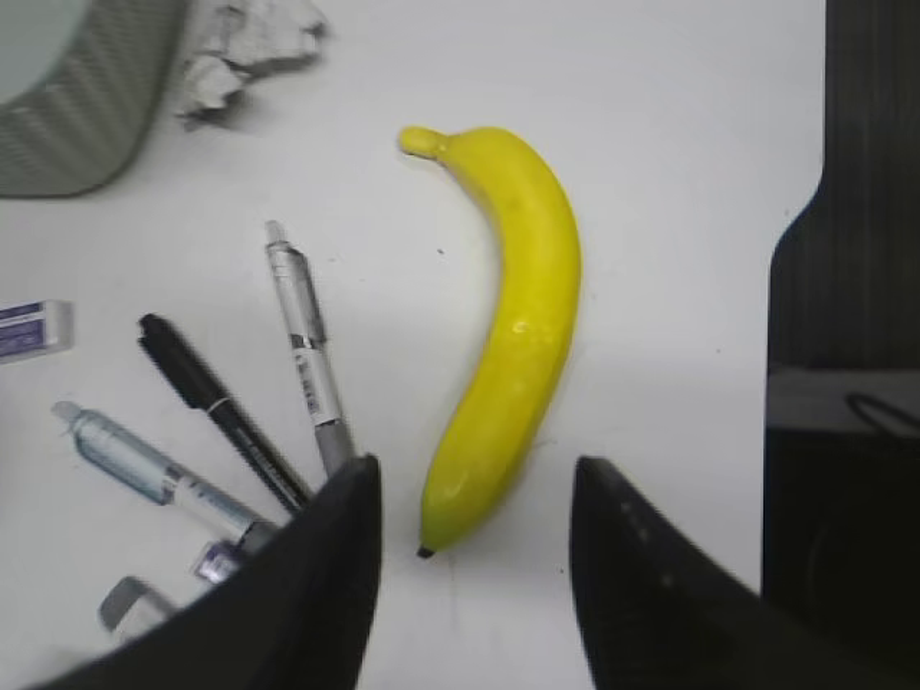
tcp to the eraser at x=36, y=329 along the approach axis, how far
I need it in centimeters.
16.8 cm.
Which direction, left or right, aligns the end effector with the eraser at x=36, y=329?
Left.
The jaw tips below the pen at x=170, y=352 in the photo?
Yes.
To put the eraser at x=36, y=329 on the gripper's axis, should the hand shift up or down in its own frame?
Down.
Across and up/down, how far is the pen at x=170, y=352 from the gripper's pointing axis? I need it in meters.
Left: 0.123 m, down: 0.041 m.
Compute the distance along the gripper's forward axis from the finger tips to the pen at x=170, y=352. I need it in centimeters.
16.6 cm.
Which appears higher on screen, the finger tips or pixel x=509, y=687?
The finger tips.
